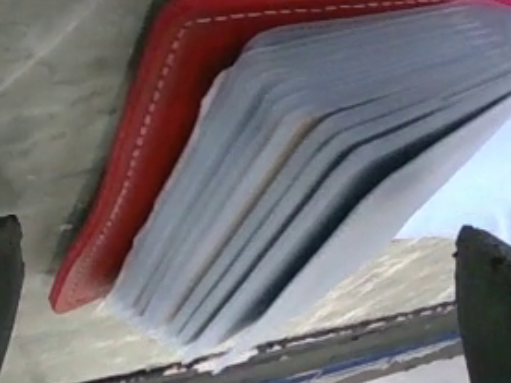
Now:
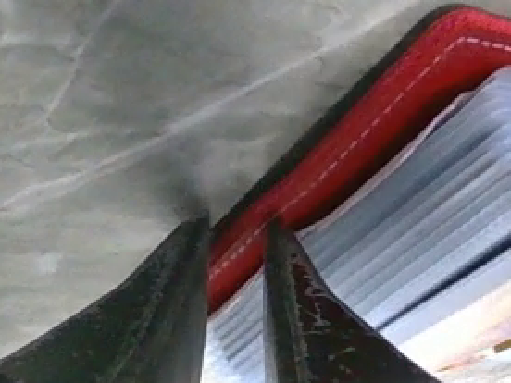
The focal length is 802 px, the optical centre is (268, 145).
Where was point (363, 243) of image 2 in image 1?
[175, 208]
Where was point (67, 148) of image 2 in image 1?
out of view
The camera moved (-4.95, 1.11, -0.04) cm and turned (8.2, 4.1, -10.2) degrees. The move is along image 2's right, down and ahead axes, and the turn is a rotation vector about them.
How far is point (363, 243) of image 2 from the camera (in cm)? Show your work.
In image 1: (175, 208)
Lens distortion: small
With the camera's turn undone = (175, 208) rotated by (-8.2, -4.1, 10.2) degrees = (93, 303)
Disparity in x = 93 − 363 = -270 px
Pixels from centre = 93 − 268 = -175 px
Depth = (focal length × move right − pixels from centre × move ahead) ÷ disparity = (802 × (-4.95) − (-175) × (-0.04)) ÷ (-270) = (-3969.9 − 7) ÷ (-270) = -3976.9 ÷ (-270) = 14.7 cm
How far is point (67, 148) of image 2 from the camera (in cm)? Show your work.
In image 1: out of view, so can't triangulate
Depth ≈ 12.1 cm
